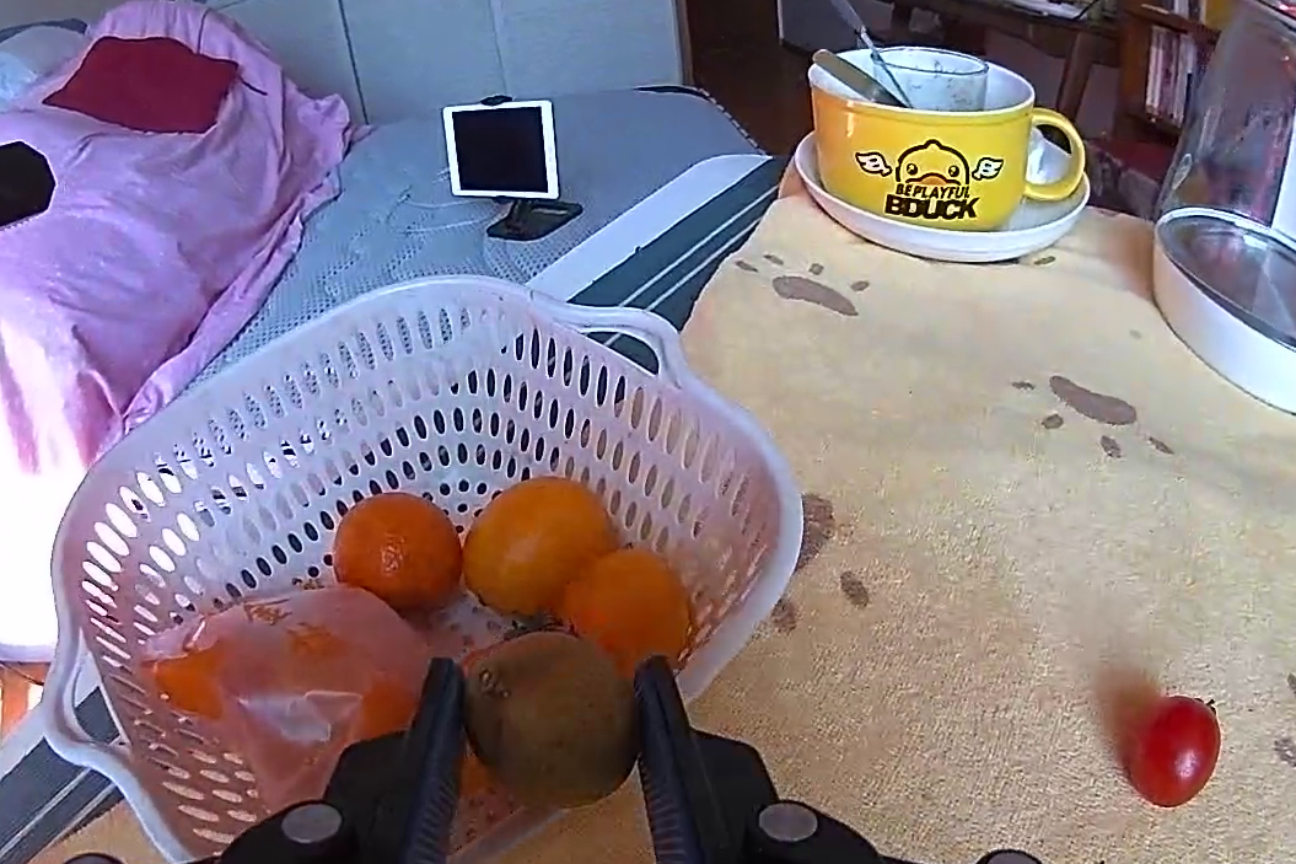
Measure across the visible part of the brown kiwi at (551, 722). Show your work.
Physical size ≈ 2.8 cm
Edges: (551, 631), (551, 808)
Apparent size = 808 - 631 = 177 px
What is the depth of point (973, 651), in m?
0.20
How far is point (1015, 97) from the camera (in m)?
0.32
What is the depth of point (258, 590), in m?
0.24
